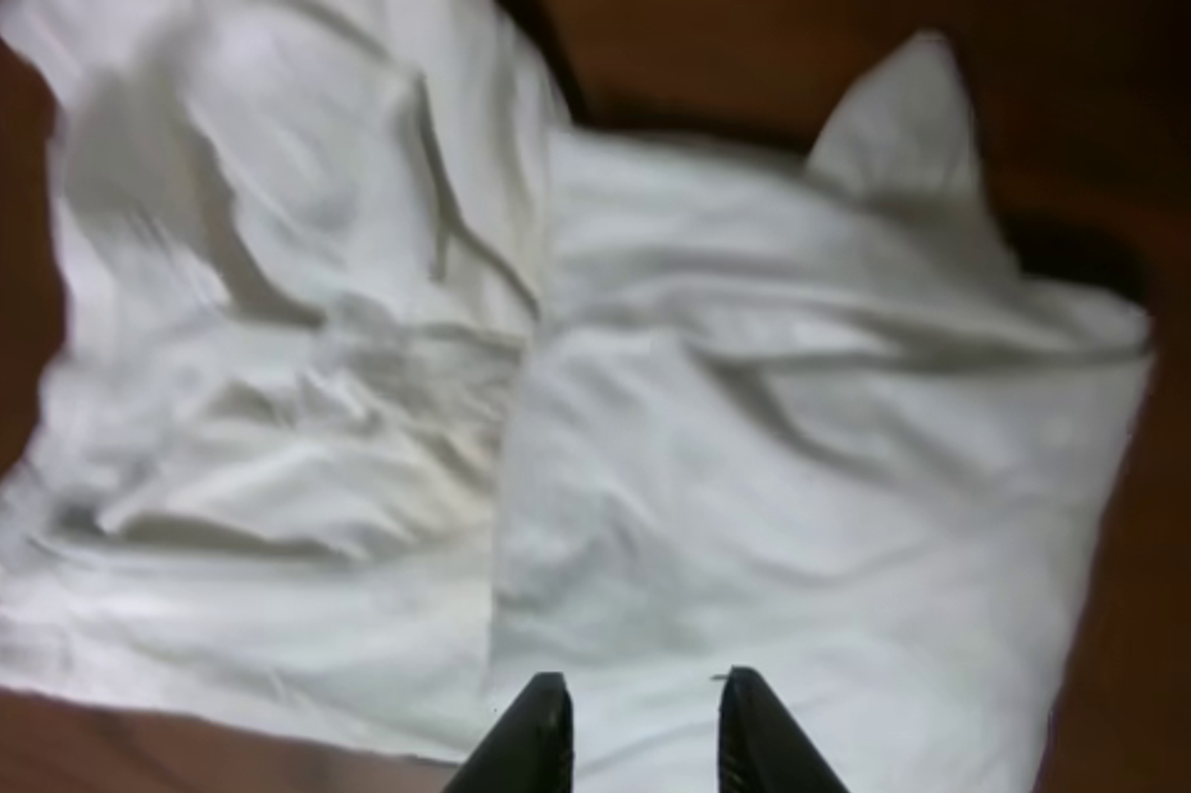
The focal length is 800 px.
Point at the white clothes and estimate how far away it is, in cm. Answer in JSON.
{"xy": [727, 445], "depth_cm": 21.0}
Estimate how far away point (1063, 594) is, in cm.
20.9
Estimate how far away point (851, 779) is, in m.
0.222
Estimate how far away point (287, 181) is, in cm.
24.5
